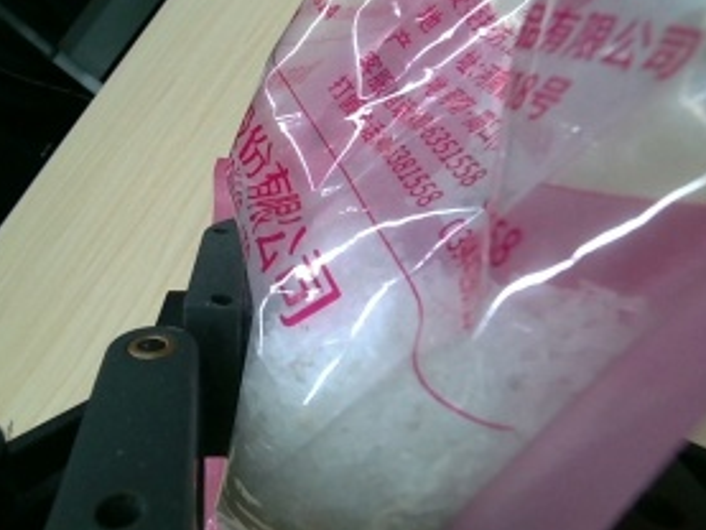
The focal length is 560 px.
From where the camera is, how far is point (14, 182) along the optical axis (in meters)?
1.502

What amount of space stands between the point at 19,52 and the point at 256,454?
1729 millimetres

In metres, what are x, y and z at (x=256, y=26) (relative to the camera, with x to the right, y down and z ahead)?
(-0.062, -0.152, 0.347)

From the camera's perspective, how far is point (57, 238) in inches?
14.61

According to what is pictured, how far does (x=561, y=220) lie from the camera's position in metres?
0.065

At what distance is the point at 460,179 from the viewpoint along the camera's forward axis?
0.084 metres

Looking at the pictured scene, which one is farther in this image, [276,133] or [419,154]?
[276,133]

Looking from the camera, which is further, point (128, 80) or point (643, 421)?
point (128, 80)

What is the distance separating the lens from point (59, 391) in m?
0.285

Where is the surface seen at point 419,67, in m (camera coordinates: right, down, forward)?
(0.011, -0.035, 0.101)

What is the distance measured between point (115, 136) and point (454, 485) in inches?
15.56

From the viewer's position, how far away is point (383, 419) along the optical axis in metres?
0.067

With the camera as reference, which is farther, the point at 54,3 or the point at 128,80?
the point at 54,3

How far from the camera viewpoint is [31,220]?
1.345 ft

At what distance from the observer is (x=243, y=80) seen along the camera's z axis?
0.325m

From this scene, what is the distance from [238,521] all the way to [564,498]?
0.046 meters

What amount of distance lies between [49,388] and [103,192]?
0.139 m
